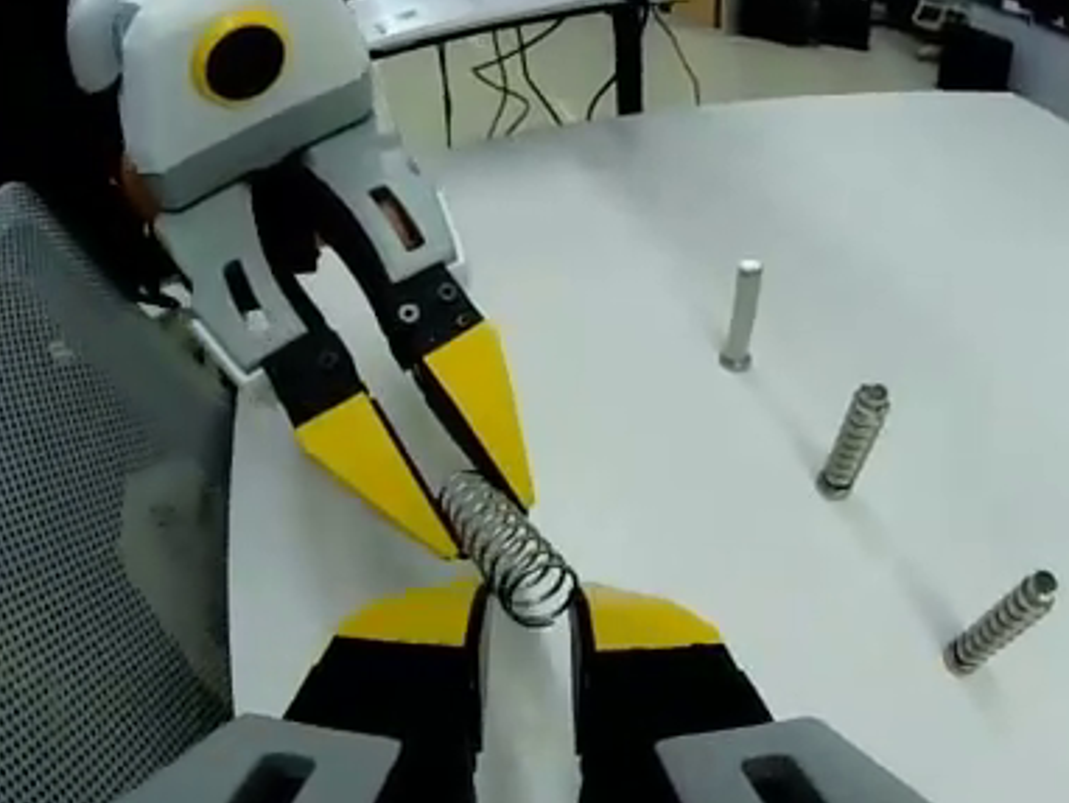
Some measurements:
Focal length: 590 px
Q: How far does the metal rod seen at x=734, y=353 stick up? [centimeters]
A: 6 centimetres
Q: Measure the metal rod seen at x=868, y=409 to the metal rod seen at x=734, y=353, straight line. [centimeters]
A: 9 centimetres
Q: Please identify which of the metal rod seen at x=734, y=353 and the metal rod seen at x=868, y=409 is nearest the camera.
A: the metal rod seen at x=868, y=409
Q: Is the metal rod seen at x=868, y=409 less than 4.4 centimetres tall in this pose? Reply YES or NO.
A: NO
